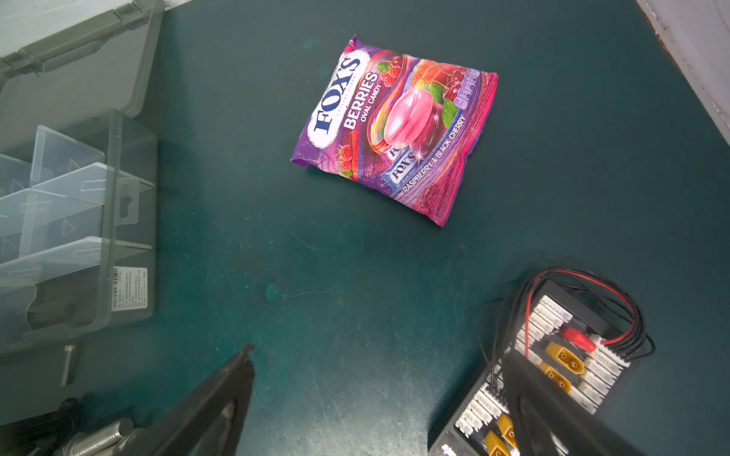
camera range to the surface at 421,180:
20.8 centimeters.
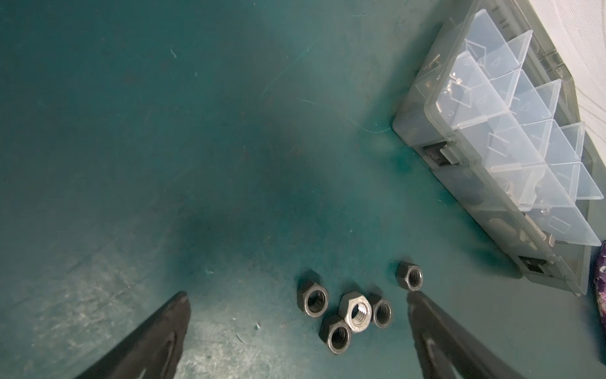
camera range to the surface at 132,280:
12.7 centimeters.
